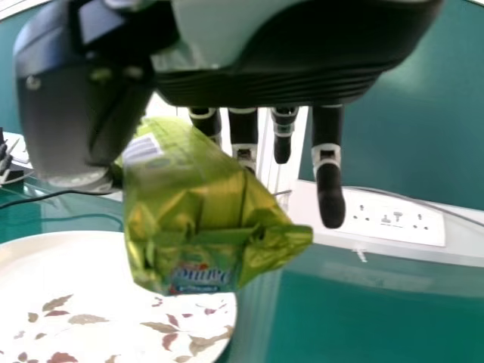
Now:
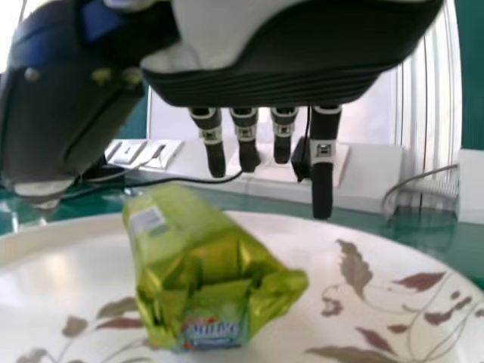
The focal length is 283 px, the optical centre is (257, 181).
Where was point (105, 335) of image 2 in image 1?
[48, 320]
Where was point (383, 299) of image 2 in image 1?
[186, 299]
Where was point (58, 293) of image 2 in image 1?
[15, 299]
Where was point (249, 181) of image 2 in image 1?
hidden
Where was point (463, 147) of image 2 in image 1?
[299, 177]
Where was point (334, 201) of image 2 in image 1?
hidden
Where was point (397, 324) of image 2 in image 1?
[187, 313]
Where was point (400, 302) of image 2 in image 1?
[195, 301]
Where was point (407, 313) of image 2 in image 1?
[195, 308]
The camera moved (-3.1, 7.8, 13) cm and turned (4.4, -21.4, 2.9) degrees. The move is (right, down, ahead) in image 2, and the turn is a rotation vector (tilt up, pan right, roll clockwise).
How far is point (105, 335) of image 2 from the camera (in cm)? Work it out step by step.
Same point in image 1: (48, 320)
Lens distortion: too large to triangulate
Depth by eye ≈ 9.7 cm
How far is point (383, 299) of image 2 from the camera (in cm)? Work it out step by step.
Same point in image 1: (186, 299)
Lens distortion: too large to triangulate
Depth by eye ≈ 13.6 cm
